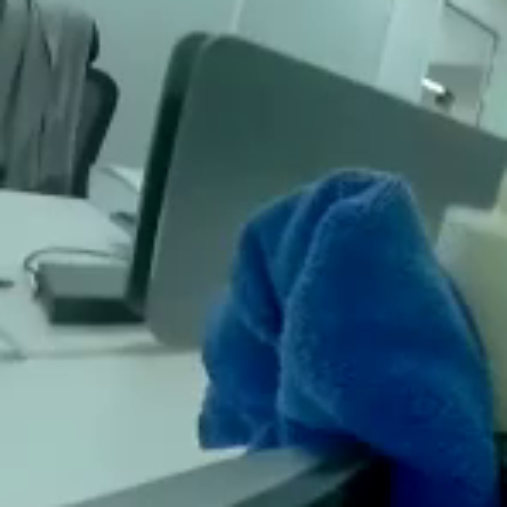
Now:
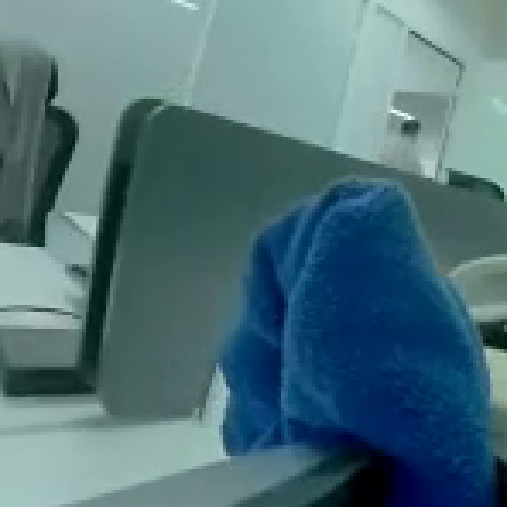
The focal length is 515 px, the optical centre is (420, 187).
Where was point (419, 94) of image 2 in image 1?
[453, 65]
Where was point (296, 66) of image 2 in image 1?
[331, 36]
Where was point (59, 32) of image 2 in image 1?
out of view
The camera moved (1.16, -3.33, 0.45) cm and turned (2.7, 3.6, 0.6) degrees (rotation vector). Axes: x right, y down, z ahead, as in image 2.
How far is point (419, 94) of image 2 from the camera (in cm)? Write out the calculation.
In image 1: (453, 65)
Lens distortion: small
With the camera's turn undone = (453, 65) rotated by (-2.7, -3.6, -0.6) degrees = (419, 90)
Shift in y = 90 - 94 = -4 px, too small to triangulate
Estimated depth: about 416.3 cm
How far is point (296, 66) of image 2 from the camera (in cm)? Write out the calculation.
In image 1: (331, 36)
Lens distortion: small
With the camera's turn undone = (331, 36) rotated by (-2.7, -3.6, -0.6) degrees = (297, 61)
Shift in y = 61 - 66 = -5 px, too small to triangulate
Estimated depth: about 313.6 cm
